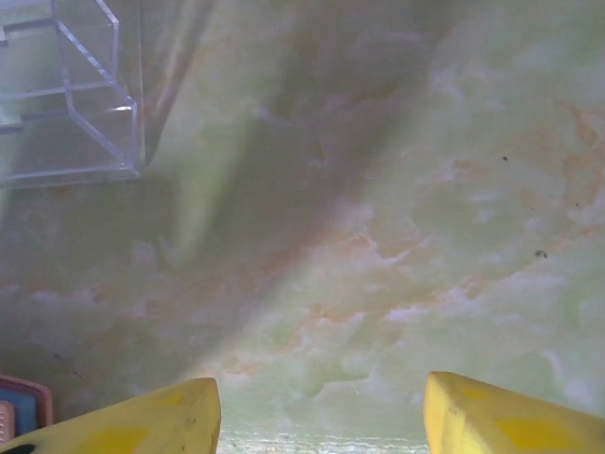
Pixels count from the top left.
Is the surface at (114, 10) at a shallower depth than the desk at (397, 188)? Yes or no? No.
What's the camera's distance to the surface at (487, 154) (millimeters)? About 173 millimeters from the camera.
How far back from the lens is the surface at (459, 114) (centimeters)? The camera is 17.6 centimeters from the surface at (459, 114).
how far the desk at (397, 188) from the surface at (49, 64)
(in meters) 0.186 meters or so.
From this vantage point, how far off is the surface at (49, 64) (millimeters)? Around 216 millimeters.
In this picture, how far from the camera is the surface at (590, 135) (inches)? It's about 6.5 inches away.
